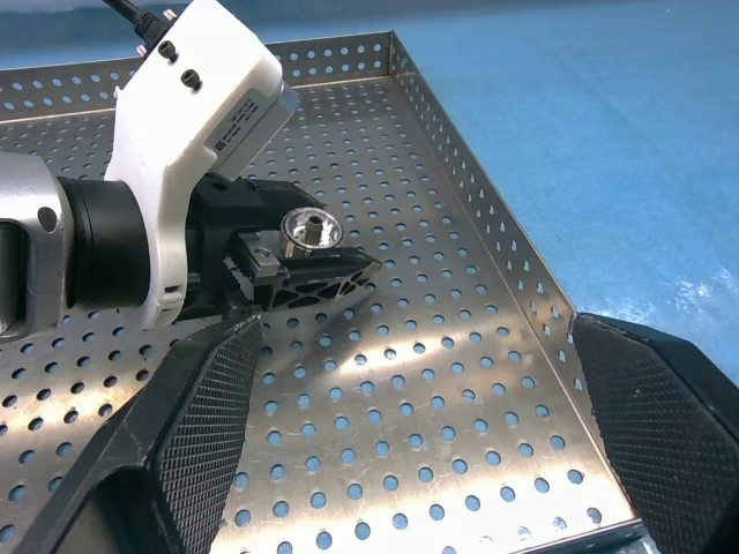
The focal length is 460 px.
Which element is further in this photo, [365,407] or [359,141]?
[359,141]

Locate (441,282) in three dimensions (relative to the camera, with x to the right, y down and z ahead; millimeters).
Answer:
(46, 3, 270)

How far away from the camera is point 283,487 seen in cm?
19.7

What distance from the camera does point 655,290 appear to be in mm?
276

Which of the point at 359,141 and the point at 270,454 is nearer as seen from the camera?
the point at 270,454

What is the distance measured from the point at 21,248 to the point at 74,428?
0.417 ft

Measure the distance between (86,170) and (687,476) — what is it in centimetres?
38.4

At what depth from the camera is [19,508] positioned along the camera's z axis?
7.60 inches

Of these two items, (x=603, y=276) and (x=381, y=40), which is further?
(x=381, y=40)

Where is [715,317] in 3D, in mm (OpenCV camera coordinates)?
(206, 24, 263)

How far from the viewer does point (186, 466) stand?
0.216 feet

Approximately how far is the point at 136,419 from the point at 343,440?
15.9 centimetres

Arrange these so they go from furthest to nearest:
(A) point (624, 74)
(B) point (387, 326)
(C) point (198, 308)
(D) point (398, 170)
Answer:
1. (A) point (624, 74)
2. (D) point (398, 170)
3. (B) point (387, 326)
4. (C) point (198, 308)

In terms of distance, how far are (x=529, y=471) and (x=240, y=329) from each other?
0.16m

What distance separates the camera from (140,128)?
0.14 metres

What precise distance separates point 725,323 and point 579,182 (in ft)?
0.44

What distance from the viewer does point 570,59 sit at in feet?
1.50

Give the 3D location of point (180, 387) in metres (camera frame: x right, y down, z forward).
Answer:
(-0.027, 0.016, 0.068)

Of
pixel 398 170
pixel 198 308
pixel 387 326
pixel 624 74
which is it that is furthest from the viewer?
pixel 624 74

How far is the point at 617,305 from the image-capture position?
267 millimetres

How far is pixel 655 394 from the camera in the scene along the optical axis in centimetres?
7.4

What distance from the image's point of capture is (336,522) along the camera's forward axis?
0.619 feet

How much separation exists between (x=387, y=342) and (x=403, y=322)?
0.02 m
